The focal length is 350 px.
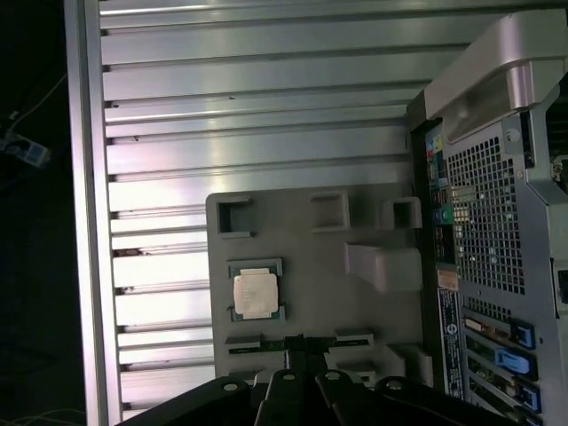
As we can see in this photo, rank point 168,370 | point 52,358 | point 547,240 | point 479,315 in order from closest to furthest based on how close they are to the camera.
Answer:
1. point 547,240
2. point 479,315
3. point 168,370
4. point 52,358

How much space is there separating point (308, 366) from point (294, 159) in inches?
10.71

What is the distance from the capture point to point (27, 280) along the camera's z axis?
1.143 meters

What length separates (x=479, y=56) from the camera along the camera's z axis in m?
0.236

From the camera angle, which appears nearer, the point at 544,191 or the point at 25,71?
the point at 544,191

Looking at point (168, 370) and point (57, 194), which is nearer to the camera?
point (168, 370)

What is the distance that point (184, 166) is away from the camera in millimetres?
371

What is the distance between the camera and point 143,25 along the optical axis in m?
0.376

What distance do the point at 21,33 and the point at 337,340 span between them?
1.479 metres

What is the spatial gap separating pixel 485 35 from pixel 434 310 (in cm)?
25.3

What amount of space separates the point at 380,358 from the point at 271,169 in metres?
0.228

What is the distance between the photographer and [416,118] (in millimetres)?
344

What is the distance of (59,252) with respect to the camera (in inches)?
45.33

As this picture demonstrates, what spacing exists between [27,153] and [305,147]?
1169mm

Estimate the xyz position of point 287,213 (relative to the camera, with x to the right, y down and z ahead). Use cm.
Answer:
(0.3, -0.4, 36.5)

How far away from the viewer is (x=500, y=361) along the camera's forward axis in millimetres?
248

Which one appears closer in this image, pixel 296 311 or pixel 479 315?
pixel 479 315

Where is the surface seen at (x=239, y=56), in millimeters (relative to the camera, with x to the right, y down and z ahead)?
(-48, -174, 378)

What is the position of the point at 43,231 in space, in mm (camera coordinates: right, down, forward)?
(-795, 46, 1151)

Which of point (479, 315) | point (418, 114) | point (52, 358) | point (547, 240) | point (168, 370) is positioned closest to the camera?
point (547, 240)

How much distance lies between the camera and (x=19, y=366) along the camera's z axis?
113.7 cm

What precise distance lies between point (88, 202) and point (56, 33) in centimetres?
118.0

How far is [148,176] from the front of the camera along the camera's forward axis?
371 mm
